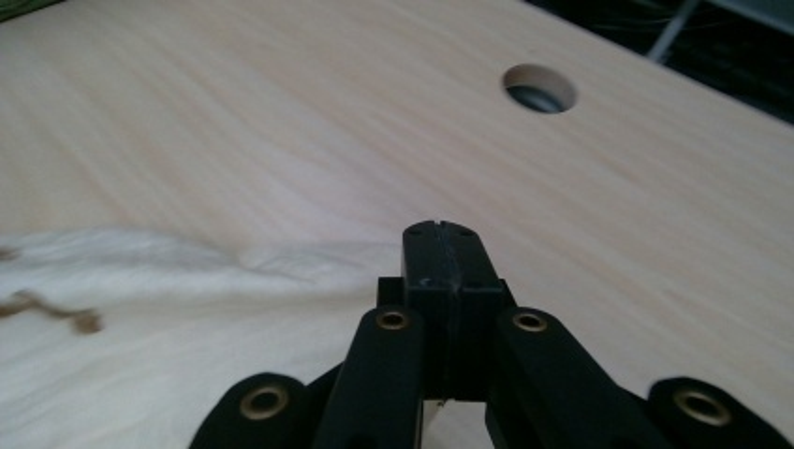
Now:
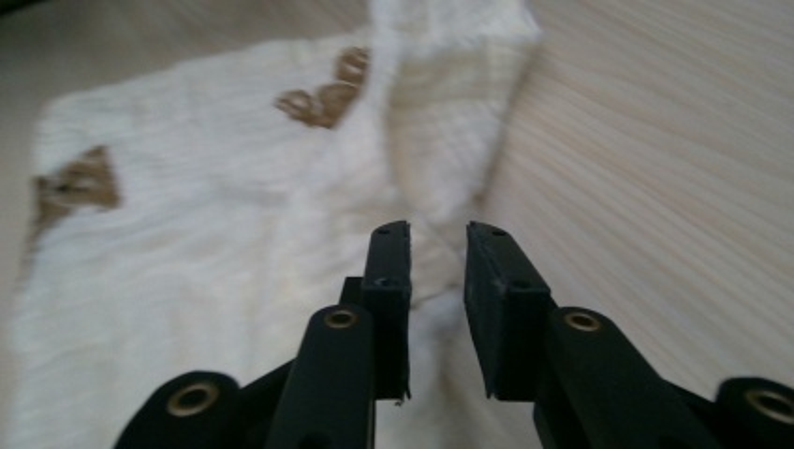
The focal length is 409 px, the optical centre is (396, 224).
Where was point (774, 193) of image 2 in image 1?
hidden
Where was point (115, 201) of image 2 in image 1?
out of view
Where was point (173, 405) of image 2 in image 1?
on the gripper
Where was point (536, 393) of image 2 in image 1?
on the gripper
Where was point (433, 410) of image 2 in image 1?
out of view
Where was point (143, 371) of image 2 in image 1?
out of view
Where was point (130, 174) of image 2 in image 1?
out of view
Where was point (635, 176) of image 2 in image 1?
hidden
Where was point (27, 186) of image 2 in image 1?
out of view
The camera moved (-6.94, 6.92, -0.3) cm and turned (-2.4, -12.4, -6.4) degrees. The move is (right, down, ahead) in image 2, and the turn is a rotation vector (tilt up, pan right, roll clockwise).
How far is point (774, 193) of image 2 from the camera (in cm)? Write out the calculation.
Match in image 1: hidden, so can't triangulate
Depth ≈ 16.0 cm
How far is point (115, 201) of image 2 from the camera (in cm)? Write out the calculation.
Match in image 1: out of view, so can't triangulate
Depth ≈ 18.1 cm
